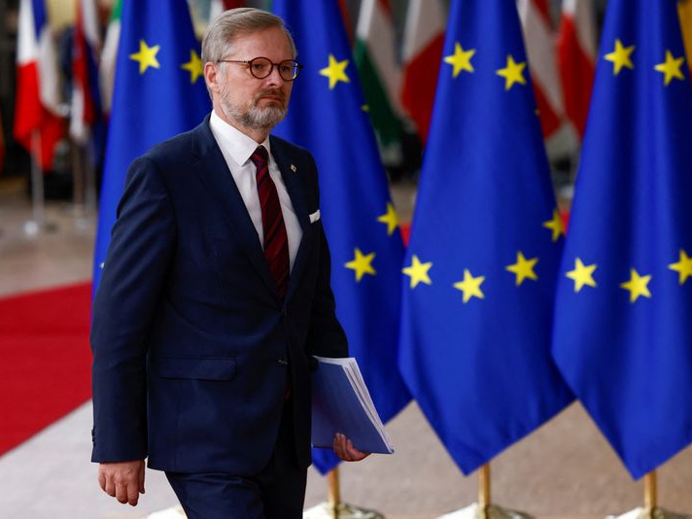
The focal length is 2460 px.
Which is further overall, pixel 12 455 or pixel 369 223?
pixel 12 455

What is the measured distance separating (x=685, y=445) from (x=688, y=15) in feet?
30.1

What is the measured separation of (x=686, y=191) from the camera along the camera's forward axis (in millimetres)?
7159

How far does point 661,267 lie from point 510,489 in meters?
2.14

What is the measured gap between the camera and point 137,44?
291 inches

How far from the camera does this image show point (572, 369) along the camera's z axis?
737 centimetres

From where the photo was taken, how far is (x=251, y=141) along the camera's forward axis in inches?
192

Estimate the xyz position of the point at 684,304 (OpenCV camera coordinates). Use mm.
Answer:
(994, 133, 7234)

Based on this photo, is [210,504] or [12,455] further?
[12,455]

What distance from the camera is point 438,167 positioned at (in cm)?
750

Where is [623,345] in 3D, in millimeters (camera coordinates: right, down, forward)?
(829, 257, 7370)

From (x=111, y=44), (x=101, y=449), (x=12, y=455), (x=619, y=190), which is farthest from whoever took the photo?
(x=111, y=44)

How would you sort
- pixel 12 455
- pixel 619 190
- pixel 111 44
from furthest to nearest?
pixel 111 44 > pixel 12 455 > pixel 619 190

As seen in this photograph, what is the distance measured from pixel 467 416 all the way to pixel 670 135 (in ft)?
3.57

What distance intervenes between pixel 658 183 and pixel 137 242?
2867 mm

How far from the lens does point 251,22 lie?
15.6ft

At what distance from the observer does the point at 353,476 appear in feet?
31.3

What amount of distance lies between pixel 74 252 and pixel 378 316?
48.4 feet

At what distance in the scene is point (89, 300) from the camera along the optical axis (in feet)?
55.7

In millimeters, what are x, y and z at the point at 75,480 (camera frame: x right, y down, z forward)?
(-1030, 842, 9380)

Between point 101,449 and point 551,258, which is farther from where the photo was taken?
point 551,258

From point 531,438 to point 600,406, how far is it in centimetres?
317

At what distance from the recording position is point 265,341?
477 cm
